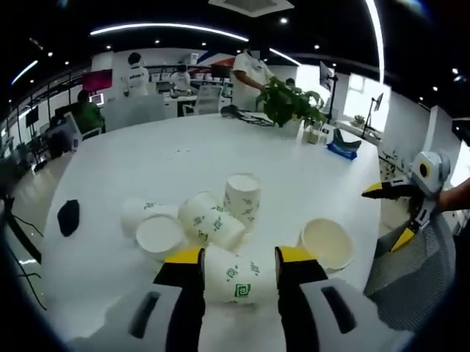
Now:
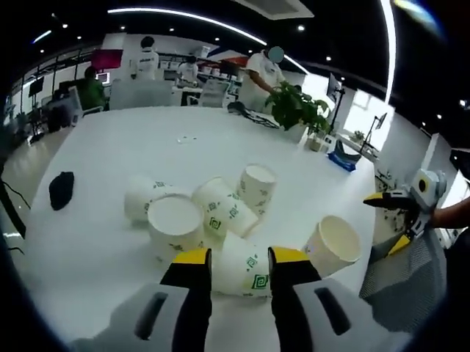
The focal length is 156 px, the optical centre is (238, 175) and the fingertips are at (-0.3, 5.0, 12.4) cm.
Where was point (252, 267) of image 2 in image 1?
[232, 278]
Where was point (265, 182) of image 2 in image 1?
[247, 191]
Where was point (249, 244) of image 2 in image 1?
[231, 255]
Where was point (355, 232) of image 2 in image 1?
[347, 235]
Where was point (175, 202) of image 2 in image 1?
[159, 221]
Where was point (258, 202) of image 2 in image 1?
[245, 211]
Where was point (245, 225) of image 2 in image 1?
[229, 236]
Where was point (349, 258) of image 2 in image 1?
[336, 265]
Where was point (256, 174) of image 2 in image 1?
[238, 184]
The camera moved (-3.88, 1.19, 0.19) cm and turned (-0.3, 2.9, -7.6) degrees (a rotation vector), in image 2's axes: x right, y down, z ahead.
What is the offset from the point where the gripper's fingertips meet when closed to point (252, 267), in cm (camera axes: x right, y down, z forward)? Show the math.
Same point in image 1: (232, 278)
Lens distortion: too large to triangulate
Depth by eye ≈ 12.8 cm
Right of the camera ≈ 1.3 cm
Down from the camera ≈ 8.7 cm
From the fingertips = (right, down, depth) - fingertips = (1.3, 8.7, 12.8) - (-0.3, 5.0, 12.4) = (1.6, 3.7, 0.4) cm
Would the fingertips close on that exact spot? no
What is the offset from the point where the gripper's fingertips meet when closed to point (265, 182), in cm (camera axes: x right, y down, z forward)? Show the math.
Same point in image 1: (247, 191)
Lens distortion: small
Without the rotation = (247, 191) rotated by (0.3, -2.9, 7.6) degrees = (237, 191)
Shift in x = 237 - 265 = -28 px
Pixels from centre = 237 - 238 = -1 px
Depth = (focal length · move right - pixels from centre · move ahead) / shift = (156 · (-3.88) - (-1) · 0.19) / (-28) = (-605.28 - (-0.19)) / (-28) = -605.09 / (-28) = 21.6 cm
Right of the camera = (x - centre x) · depth / focal length = (265 - 238) · 21.6 / 156 = 3.7 cm
Down from the camera = (y - centre y) · depth / focal length = (182 - 175) · 21.6 / 156 = 1.0 cm
From the fingertips = (right, down, depth) - fingertips = (3.7, 1.0, 21.6) - (-0.3, 5.0, 12.4) = (4.0, -4.0, 9.2) cm
Would the fingertips close on that exact spot? no
